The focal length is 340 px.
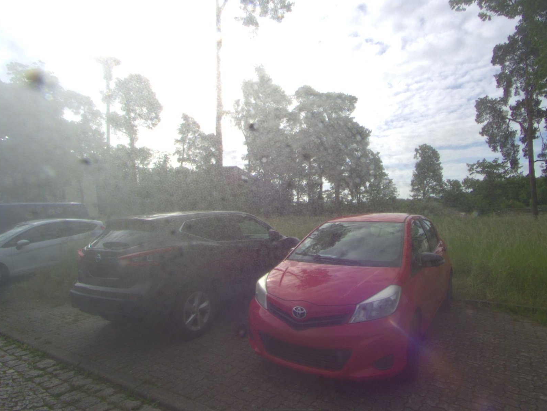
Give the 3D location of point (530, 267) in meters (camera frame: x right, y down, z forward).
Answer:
(4.46, 1.03, 5.57)

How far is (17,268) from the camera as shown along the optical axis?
8297 millimetres

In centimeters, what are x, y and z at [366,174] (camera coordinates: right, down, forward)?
(1344, -435, 4798)

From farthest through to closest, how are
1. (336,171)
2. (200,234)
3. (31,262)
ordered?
1. (336,171)
2. (31,262)
3. (200,234)

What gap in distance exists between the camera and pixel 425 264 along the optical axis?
3.51 metres

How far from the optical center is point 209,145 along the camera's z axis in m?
68.4

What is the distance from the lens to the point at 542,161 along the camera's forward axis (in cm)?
3417

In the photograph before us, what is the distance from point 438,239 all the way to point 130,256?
4189 millimetres

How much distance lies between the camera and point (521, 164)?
37399 mm

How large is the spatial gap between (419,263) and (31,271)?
902cm

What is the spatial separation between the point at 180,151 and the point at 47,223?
64.2 meters

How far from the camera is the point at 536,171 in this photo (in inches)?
1357

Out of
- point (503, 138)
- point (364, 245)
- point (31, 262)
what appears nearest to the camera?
point (364, 245)

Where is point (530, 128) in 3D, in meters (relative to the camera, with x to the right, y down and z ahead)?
(27.92, -8.05, 35.19)

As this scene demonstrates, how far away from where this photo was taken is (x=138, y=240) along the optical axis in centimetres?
411

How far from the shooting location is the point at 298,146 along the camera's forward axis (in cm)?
5020

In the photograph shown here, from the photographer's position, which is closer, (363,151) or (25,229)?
(25,229)

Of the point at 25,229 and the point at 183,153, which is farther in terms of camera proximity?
the point at 183,153

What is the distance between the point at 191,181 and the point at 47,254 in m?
65.9

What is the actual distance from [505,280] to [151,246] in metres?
5.74

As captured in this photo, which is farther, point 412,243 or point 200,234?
point 200,234

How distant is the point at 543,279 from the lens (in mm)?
5213

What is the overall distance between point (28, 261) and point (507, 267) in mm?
10675
